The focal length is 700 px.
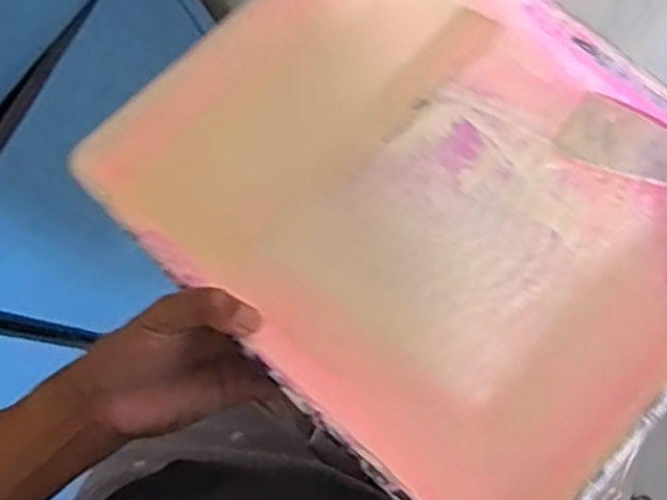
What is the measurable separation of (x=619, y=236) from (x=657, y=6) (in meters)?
0.30

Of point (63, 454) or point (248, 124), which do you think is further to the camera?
point (248, 124)

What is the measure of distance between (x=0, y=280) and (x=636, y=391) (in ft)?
2.77

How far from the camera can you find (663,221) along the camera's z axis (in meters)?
0.40

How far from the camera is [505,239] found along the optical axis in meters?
0.43

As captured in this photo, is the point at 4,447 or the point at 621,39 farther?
the point at 621,39

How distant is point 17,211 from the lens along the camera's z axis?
3.258 ft

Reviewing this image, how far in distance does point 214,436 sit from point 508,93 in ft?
1.14

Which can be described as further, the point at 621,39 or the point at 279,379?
the point at 621,39

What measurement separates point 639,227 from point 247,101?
266mm

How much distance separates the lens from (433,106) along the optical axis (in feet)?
1.54

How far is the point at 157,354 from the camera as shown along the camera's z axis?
1.359ft

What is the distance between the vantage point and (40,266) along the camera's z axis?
1019 mm

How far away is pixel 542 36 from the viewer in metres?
0.45

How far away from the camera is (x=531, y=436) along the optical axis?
0.38 metres

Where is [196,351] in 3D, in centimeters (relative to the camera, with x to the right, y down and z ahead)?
(-7.5, 5.9, 44.9)

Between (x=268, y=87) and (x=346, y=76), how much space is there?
5.5cm

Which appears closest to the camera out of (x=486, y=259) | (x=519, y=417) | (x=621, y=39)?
(x=519, y=417)

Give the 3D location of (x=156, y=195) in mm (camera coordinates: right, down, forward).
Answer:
(-104, -35, 471)

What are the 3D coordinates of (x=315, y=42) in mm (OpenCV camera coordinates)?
(-9, -141, 484)

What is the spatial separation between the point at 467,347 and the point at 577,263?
0.08 meters

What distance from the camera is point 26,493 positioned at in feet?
1.38

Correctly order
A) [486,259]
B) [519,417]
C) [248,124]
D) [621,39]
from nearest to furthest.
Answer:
[519,417]
[486,259]
[248,124]
[621,39]
